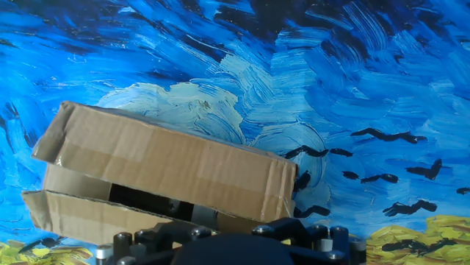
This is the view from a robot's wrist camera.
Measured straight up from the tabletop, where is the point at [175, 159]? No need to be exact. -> 0.15 metres
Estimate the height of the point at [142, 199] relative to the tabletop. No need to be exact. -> 0.08 metres
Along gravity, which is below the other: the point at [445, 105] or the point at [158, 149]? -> The point at [445, 105]
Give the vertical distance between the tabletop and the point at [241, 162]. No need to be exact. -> 0.14 metres
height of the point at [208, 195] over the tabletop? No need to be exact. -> 0.16 metres
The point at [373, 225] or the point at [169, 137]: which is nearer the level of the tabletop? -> The point at [373, 225]
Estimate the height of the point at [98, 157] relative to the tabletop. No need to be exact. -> 0.16 metres
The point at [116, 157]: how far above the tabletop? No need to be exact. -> 0.15 metres
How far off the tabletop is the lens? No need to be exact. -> 0.42 metres
